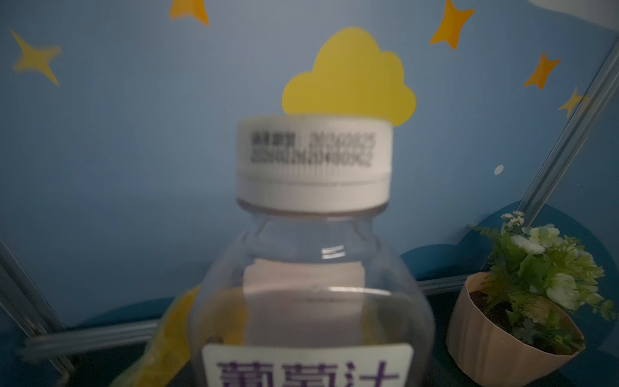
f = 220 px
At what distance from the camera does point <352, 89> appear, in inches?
about 13.6 in
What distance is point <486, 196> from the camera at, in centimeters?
about 54.1 cm
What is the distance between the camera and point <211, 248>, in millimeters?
about 430 mm
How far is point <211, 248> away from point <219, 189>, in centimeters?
about 12.2 cm
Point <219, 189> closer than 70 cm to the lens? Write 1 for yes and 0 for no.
1
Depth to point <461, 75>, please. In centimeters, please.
about 37.7 cm
